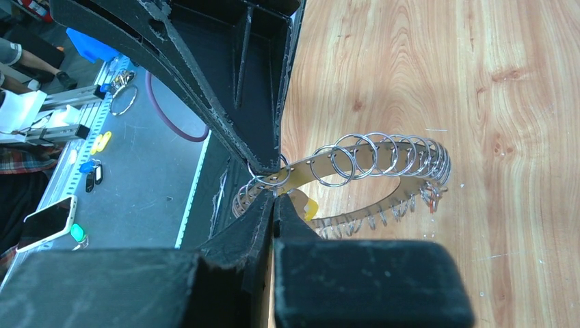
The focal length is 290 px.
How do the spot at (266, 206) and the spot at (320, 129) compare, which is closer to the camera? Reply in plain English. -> In the depth comparison of the spot at (266, 206) and the spot at (320, 129), the closer one is the spot at (266, 206).
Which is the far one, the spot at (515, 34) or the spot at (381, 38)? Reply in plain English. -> As for the spot at (515, 34) and the spot at (381, 38), the farther away is the spot at (381, 38).
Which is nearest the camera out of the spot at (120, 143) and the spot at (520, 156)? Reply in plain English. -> Of the two, the spot at (120, 143) and the spot at (520, 156), the one nearest the camera is the spot at (520, 156).
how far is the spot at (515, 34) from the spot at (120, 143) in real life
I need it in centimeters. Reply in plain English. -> The distance from the spot at (120, 143) to the spot at (515, 34) is 68.8cm.
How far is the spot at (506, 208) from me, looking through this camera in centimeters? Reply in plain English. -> Measured from the camera, the spot at (506, 208) is 28.1cm away.
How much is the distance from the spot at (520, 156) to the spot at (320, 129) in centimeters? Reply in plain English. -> A string stretched from the spot at (520, 156) to the spot at (320, 129) would measure 22.6cm.
